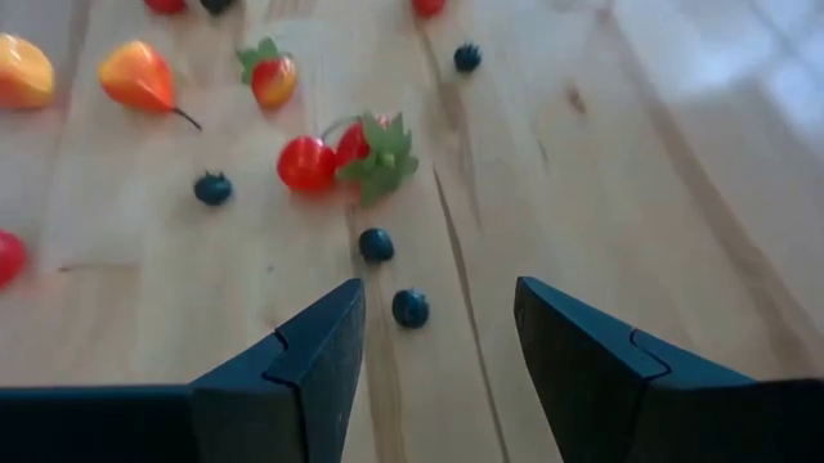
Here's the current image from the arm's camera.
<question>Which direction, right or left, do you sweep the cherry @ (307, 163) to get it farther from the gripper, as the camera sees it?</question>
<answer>left</answer>
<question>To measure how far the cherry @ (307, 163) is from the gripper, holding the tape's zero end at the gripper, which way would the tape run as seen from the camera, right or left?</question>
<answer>left</answer>
